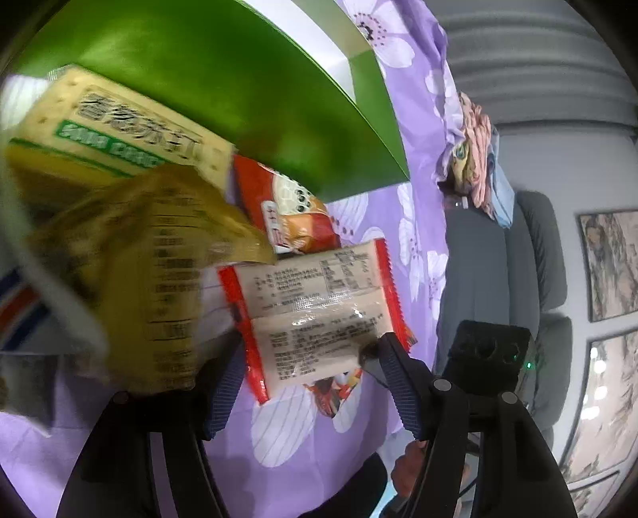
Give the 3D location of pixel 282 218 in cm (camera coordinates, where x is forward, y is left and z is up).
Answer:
(13.0, 1.9, 2.9)

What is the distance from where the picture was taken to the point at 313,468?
0.138 metres

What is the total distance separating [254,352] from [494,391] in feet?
0.611

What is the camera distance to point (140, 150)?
2.49 inches

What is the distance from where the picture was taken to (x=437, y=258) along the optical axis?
676 mm

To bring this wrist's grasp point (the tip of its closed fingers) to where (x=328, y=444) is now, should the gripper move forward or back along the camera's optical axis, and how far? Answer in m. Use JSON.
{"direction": "forward", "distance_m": 0.025}

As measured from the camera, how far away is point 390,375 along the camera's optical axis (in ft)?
0.317

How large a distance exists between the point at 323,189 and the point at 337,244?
4.7cm

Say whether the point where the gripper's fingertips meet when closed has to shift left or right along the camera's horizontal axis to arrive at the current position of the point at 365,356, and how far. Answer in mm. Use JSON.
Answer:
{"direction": "right", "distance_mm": 25}

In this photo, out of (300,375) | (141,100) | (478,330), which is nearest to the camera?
(141,100)

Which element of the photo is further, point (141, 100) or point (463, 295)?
point (463, 295)

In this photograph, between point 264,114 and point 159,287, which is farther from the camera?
point 264,114

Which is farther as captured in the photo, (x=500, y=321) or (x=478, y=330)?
(x=500, y=321)

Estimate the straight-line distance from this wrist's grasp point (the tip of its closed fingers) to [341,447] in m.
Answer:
0.123

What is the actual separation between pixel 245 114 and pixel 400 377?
13.1 cm

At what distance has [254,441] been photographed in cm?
10.5

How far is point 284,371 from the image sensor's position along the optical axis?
0.111 meters

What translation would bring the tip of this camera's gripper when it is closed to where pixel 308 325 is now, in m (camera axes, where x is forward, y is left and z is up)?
(-0.018, 0.004, 0.010)

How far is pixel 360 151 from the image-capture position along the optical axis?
0.122 metres

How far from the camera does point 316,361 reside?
0.380 feet

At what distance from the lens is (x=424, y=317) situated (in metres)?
0.515

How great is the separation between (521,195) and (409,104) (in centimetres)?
84.7

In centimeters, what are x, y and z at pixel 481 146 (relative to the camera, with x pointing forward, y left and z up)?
(55.8, -50.6, 38.6)

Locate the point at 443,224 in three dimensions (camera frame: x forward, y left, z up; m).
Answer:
(0.693, -0.400, 0.149)

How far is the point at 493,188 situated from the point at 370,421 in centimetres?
84.9

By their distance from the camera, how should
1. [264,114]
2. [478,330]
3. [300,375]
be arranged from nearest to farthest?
[264,114] < [300,375] < [478,330]

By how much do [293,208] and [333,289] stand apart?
0.175 feet
